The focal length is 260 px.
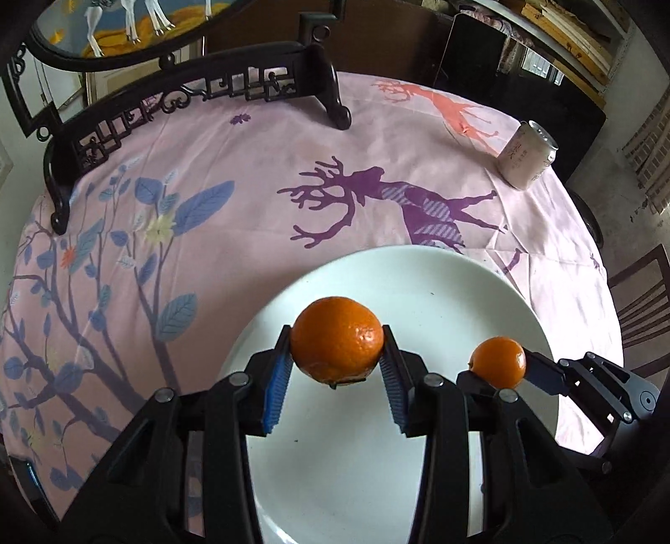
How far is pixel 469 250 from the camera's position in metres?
0.210

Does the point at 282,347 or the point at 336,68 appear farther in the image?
the point at 336,68

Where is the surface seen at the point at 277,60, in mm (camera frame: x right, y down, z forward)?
(-67, -241, 226)

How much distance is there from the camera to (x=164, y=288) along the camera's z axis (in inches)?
6.47

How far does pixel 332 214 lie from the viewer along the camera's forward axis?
0.210m

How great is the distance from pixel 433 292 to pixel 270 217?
13.9 centimetres

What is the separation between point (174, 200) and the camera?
0.196 meters

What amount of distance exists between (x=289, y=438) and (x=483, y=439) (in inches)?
4.47

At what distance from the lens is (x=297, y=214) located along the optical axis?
0.205 meters

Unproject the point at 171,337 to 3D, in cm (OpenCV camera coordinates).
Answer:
(-11.5, 5.1, 15.1)

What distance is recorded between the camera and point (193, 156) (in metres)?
0.225

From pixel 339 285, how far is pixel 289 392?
7.3 centimetres

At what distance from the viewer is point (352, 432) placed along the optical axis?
0.137 meters

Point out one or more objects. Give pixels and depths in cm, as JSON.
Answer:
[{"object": "mandarin", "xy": [337, 338], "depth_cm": 9.3}, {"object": "white plate", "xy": [439, 285], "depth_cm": 17.6}]

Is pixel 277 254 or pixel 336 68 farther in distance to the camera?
pixel 336 68

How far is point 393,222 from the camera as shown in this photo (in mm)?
214

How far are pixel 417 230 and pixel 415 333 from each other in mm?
91

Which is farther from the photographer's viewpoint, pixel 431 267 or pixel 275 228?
pixel 275 228
